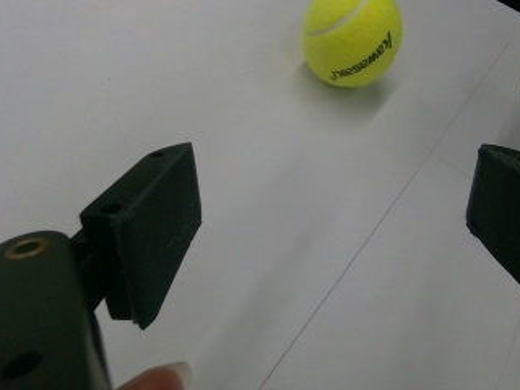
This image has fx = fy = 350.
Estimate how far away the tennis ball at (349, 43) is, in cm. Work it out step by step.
Actual size ≈ 6.3 cm
Edges: (303, 43), (400, 43)
Size in the image = 400 - 303 = 97 px
Distance = focal length * actual size / size in the image = 350 * 6.3 / 97 = 22.7 cm
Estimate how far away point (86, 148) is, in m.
0.195
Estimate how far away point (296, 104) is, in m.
0.243
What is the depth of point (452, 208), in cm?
22.5
